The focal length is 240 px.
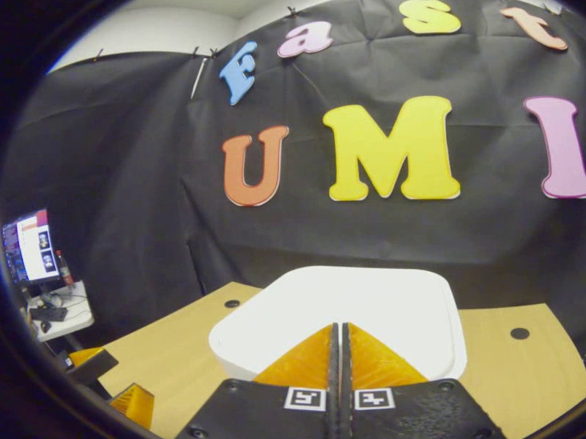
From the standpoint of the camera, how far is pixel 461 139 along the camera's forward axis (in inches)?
16.28

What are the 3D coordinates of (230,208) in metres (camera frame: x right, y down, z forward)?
(-0.251, -0.047, 0.903)

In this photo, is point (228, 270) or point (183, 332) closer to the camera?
point (183, 332)

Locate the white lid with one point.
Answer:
(341, 298)

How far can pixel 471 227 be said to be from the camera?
1.424 ft

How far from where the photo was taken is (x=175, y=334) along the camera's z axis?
1.851 feet

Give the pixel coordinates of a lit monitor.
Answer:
[27, 246]

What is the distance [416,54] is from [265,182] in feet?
2.219

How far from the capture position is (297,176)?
2.345ft

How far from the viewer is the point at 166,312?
96.5 centimetres

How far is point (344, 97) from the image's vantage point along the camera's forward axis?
0.580 metres

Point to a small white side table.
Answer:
(77, 315)

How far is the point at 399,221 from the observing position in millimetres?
553

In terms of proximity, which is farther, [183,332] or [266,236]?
[266,236]

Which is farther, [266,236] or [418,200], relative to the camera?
[266,236]

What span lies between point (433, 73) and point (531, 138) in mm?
325

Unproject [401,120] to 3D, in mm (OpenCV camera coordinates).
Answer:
(261, -294, 497)

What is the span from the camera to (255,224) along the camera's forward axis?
0.838 m

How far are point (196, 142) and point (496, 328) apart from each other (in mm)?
1360

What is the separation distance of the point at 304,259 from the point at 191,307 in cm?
47.2
